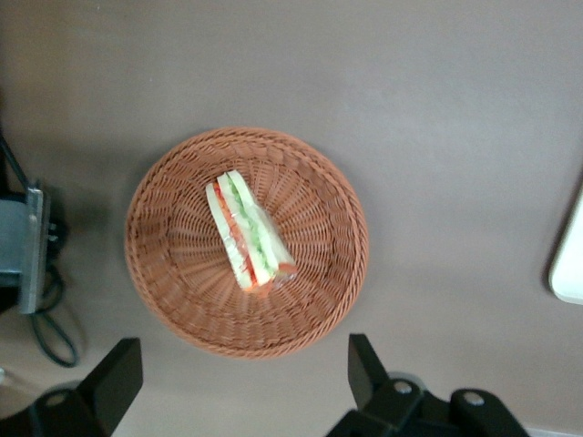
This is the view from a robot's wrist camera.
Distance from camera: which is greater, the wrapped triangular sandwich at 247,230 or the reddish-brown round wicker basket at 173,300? the reddish-brown round wicker basket
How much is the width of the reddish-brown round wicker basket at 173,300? about 29.0 cm
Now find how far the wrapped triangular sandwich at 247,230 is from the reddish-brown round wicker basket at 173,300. about 17.0 cm
